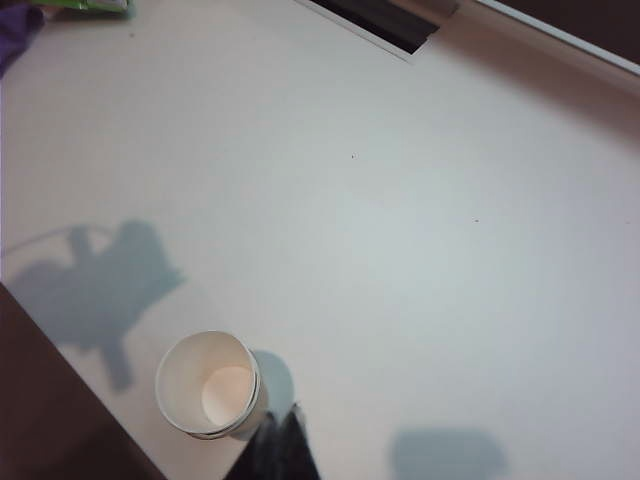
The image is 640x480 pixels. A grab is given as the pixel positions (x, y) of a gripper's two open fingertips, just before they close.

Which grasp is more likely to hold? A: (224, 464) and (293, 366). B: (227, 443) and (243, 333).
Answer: B

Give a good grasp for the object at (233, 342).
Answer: [[207, 440], [258, 352]]

